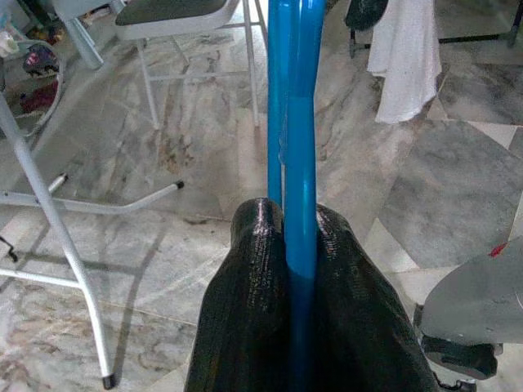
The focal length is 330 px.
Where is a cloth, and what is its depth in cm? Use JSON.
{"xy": [404, 56], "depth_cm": 86.1}
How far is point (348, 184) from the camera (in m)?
0.986
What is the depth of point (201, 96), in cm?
131.3
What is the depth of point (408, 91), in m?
0.913
